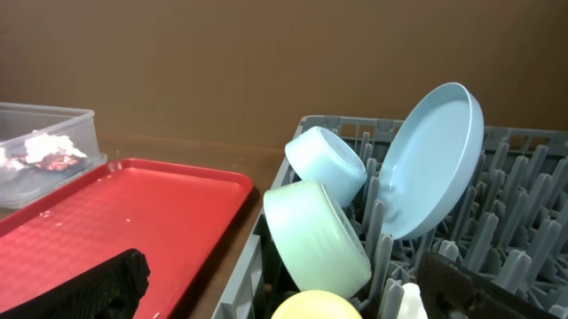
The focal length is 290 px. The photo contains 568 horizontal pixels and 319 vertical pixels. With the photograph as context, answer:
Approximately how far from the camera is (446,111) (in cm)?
33.1

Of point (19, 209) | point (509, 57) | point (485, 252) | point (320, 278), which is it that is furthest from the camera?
point (509, 57)

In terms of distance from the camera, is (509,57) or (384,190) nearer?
(384,190)

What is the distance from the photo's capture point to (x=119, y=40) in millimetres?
634

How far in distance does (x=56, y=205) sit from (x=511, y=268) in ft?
1.90

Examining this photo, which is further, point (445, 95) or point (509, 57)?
point (509, 57)

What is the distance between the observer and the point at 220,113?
0.65 metres

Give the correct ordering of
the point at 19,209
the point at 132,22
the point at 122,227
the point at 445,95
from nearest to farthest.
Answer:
the point at 445,95, the point at 122,227, the point at 19,209, the point at 132,22

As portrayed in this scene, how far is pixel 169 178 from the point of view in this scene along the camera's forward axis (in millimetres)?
519

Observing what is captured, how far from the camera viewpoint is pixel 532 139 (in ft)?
1.59

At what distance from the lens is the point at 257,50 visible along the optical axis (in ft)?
1.89

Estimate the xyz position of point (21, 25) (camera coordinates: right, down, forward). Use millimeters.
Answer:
(-613, -316, 675)

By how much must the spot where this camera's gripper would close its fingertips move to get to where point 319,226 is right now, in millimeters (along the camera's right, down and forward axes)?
(29, 15, 116)

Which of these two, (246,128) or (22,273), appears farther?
(246,128)

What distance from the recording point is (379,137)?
20.92 inches

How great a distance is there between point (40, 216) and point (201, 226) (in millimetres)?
244

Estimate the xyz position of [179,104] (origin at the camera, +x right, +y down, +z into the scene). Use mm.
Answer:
(-235, -127, 665)

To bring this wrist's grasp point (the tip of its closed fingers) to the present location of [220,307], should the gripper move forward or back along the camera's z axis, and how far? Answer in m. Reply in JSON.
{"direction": "forward", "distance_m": 0.085}

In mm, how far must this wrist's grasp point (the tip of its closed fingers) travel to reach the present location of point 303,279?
121

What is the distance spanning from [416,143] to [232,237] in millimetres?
276

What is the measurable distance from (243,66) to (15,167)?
41.8 cm

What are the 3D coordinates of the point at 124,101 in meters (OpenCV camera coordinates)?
(-0.381, -0.140, 0.697)

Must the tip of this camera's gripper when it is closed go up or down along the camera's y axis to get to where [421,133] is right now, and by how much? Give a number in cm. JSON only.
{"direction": "up", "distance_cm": 6.8}

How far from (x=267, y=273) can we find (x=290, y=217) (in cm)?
8.4

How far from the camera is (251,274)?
0.23m

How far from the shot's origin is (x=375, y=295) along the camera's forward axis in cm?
27.6
